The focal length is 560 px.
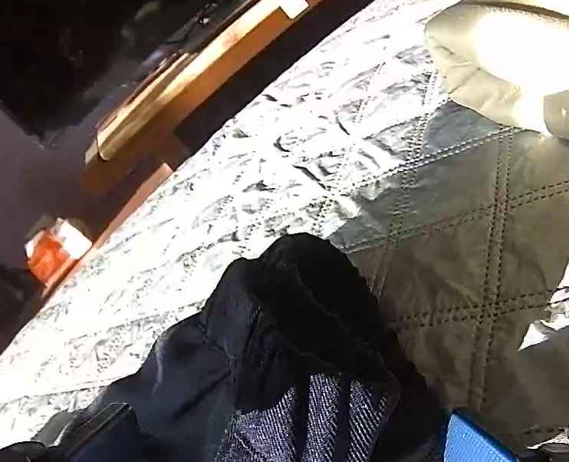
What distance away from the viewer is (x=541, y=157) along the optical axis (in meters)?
0.19

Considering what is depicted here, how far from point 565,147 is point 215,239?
20.9 centimetres

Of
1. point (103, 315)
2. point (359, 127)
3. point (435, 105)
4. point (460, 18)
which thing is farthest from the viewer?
point (103, 315)

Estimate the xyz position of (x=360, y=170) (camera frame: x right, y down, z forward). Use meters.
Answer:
(0.037, -0.030, 0.278)

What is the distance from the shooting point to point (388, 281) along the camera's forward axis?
20.3 cm

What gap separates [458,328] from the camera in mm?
165

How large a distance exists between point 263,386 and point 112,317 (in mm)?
261

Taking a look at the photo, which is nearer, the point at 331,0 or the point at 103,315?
the point at 103,315

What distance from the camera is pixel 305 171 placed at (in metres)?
0.32

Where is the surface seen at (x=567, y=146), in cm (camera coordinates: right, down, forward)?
(10.2, -3.2, 18.9)

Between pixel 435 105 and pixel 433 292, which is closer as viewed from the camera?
pixel 433 292

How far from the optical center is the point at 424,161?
0.25 meters

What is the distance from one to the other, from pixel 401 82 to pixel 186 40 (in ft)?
2.73

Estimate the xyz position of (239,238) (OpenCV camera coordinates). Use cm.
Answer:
(-2.5, 0.4, 31.6)

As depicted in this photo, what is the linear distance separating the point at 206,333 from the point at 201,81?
2.605ft

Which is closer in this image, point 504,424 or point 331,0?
point 504,424

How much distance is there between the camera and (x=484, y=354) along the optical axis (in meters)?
0.15

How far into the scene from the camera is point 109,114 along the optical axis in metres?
1.17

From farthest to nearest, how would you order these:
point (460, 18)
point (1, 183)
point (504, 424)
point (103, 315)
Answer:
point (1, 183) > point (103, 315) > point (460, 18) > point (504, 424)

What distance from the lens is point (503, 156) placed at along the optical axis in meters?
0.21

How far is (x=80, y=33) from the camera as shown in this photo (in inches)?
37.91

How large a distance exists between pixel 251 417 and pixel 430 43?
0.592 feet

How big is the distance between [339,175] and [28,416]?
0.856 ft
